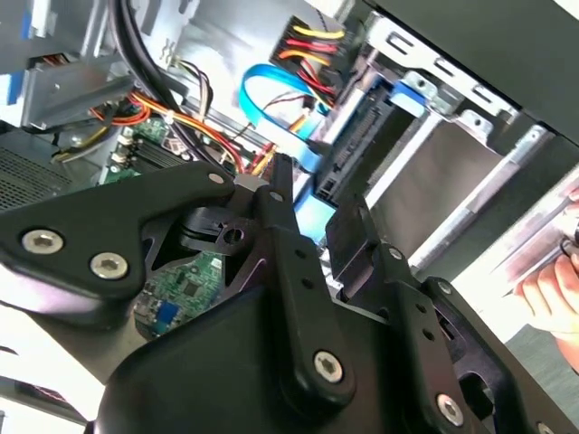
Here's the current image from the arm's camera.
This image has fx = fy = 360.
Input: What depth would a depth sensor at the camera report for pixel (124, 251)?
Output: 7.2 cm.
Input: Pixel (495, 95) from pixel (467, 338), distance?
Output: 11.2 cm.
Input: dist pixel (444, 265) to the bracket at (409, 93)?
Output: 9.6 cm.
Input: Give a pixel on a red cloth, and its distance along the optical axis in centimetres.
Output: Not found.
